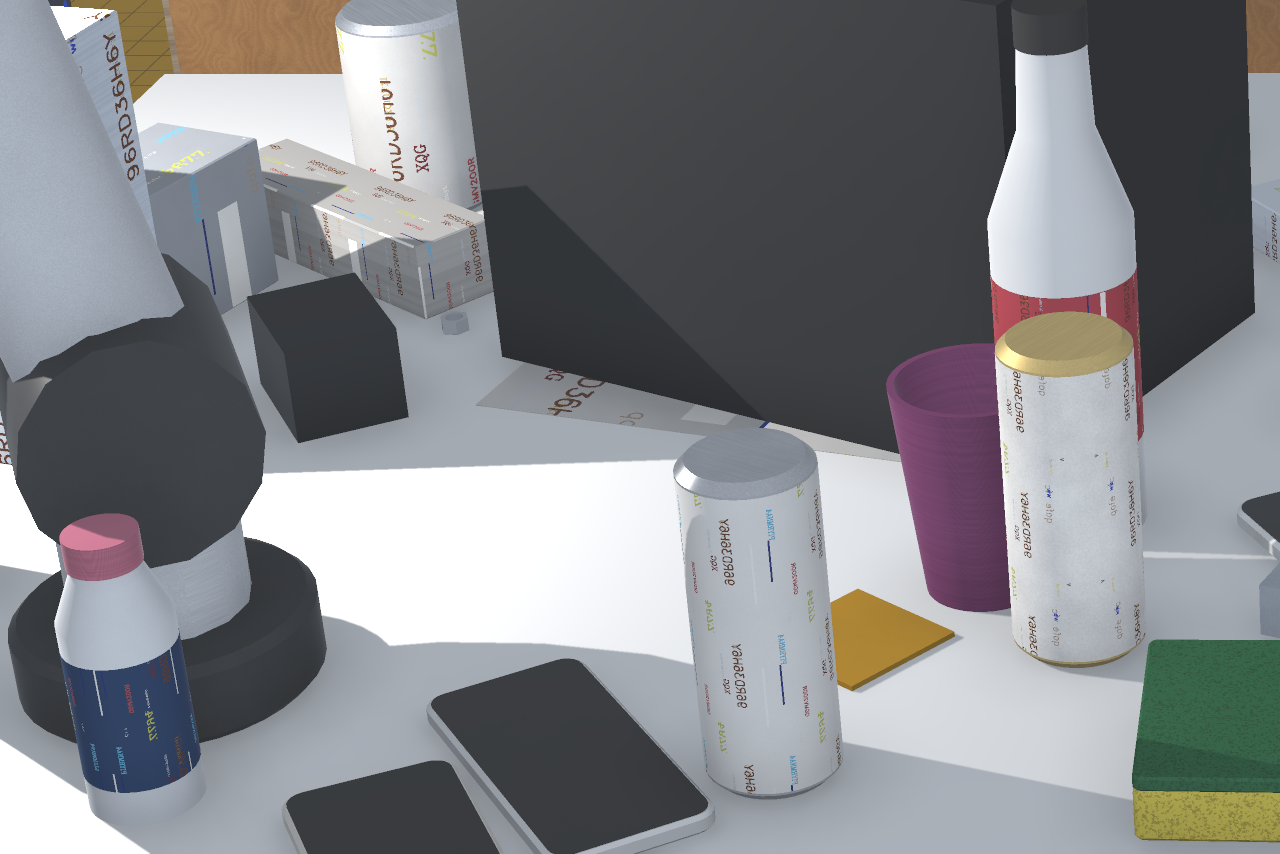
> Give the depth of the cup at (954, 472) relative to the camera. Roughly is fine.
5 ft or so.
> distance from camera to the bottle at (126, 677)? Roughly is fine.
It's roughly 4 ft from the lens.
> Camera distance of the box at (374, 230)? Roughly is fine.
Somewhere near 6 ft.
> Quick one: depth of the can at (759, 612)? Roughly is fine.
I'd estimate 4 ft.
> I'd like the distance from the camera to the surface at (1023, 649). Roughly is fine.
5 ft, roughly.
> Tell me how far into the scene the surface at (623, 226) sits, measured from the camera. Roughly is fine.
Maybe 5 ft.
> Camera-to-surface at (1185, 817) range? Roughly is fine.
I'd say 4 ft.
